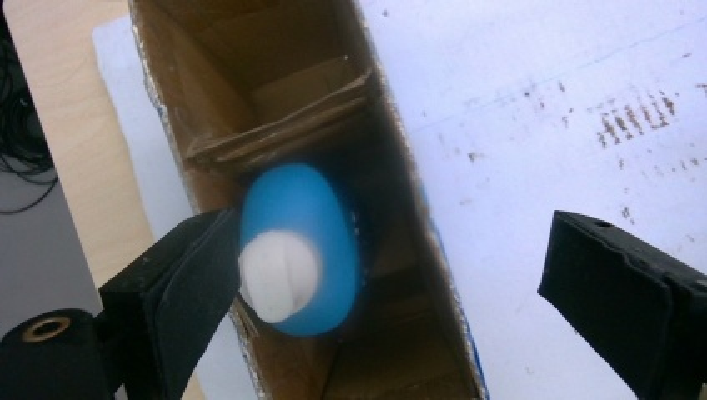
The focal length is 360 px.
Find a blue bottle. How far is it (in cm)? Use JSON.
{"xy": [297, 260], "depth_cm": 13.4}
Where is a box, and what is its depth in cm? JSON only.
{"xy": [265, 74], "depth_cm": 31.7}
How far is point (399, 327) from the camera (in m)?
0.309
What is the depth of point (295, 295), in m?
0.131
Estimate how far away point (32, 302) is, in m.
1.076
